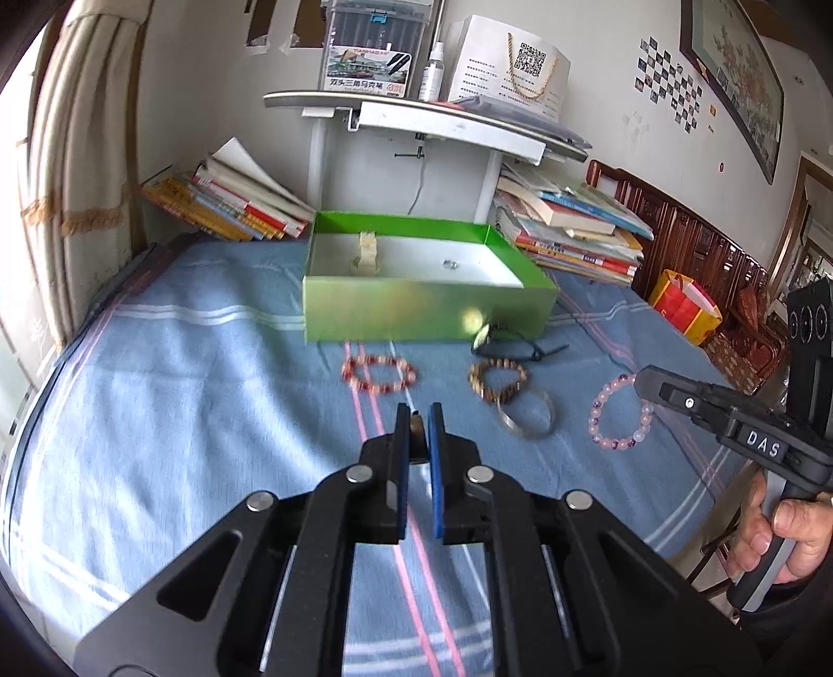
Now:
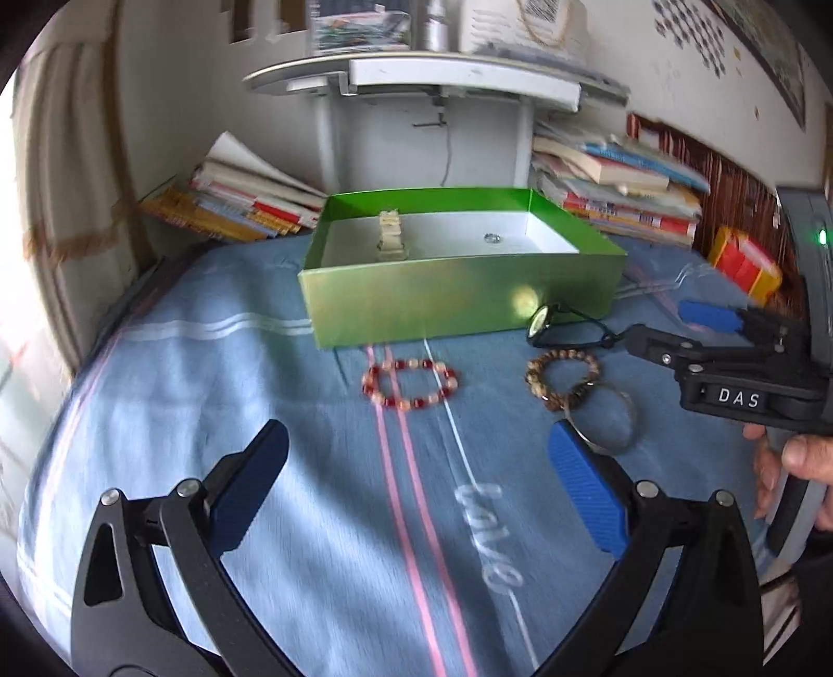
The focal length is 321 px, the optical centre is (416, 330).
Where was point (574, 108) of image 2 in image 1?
[536, 163]
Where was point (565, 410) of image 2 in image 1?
[497, 404]
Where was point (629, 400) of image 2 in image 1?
[550, 402]
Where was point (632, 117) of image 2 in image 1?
[594, 164]
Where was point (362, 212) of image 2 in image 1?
[343, 229]
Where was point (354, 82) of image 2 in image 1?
[358, 120]
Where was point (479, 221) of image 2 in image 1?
[441, 249]
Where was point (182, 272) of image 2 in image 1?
[173, 260]
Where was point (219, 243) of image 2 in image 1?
[209, 238]
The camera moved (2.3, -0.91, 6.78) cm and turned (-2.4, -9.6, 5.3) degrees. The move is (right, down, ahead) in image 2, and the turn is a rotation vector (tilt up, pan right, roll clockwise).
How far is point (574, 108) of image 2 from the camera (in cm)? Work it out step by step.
Same point in image 1: (536, 163)
Lens distortion: too large to triangulate
Estimated depth ≈ 26.8 cm
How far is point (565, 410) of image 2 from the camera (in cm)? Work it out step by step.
Same point in image 1: (497, 404)
Lens distortion: too large to triangulate
Estimated depth ≈ 20.0 cm
